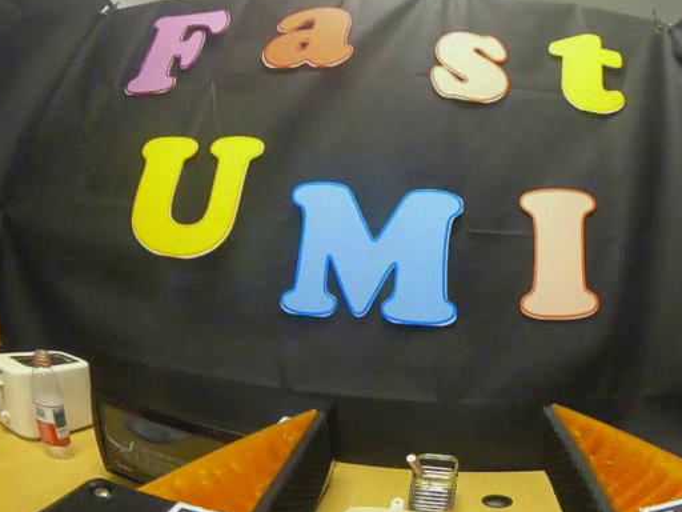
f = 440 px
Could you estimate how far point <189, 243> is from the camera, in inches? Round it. 33 in.
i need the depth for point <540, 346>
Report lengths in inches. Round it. 28 in.
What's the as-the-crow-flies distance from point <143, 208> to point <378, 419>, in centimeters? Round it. 69 cm.
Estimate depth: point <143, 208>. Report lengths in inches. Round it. 35 in.
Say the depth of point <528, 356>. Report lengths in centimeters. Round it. 70 cm.
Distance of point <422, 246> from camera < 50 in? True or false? True.
